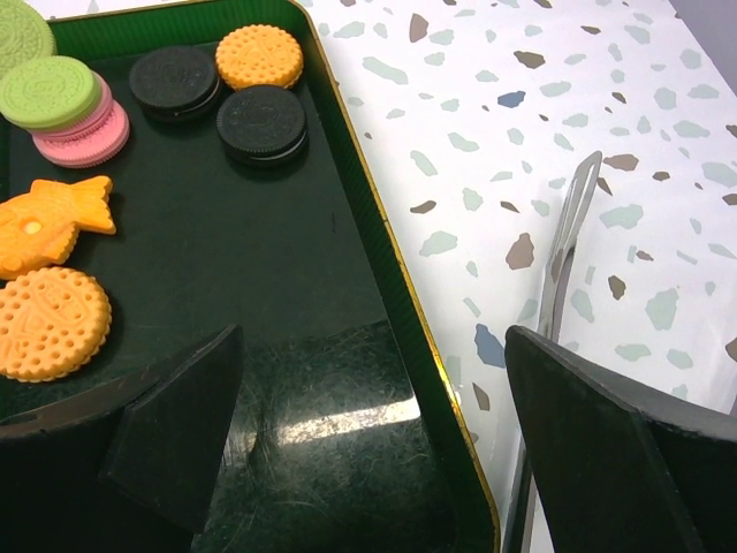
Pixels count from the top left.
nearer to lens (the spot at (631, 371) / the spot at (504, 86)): spot at (631, 371)
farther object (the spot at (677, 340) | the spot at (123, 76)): spot at (123, 76)
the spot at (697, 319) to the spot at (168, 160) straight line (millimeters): 274
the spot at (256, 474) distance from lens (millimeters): 173
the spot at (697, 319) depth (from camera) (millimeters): 216
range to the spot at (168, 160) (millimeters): 230
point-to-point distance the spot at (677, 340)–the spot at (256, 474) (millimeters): 197
